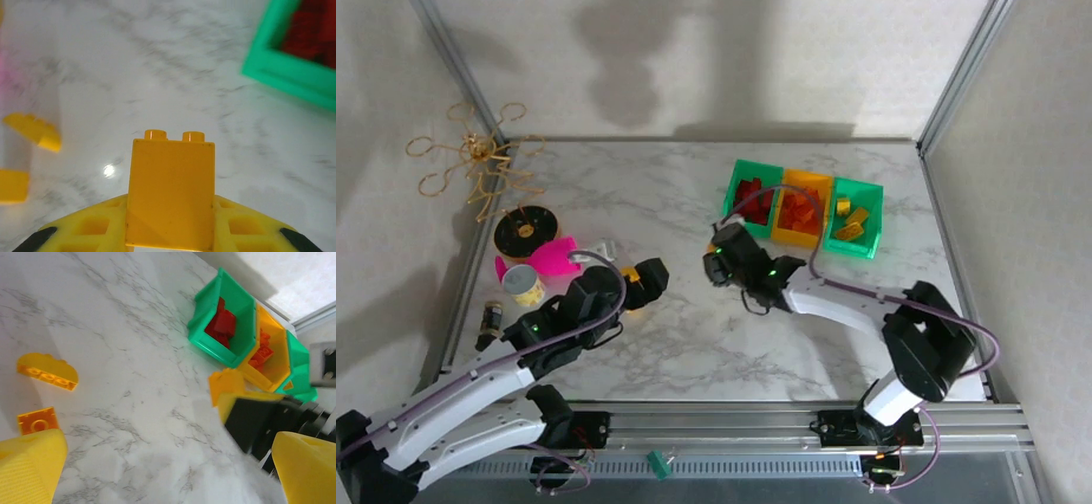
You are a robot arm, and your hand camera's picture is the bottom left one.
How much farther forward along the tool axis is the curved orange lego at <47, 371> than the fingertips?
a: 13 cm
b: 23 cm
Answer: a
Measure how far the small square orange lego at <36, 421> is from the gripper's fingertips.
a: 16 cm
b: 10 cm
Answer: a
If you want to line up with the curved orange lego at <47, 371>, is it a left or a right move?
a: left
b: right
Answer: a
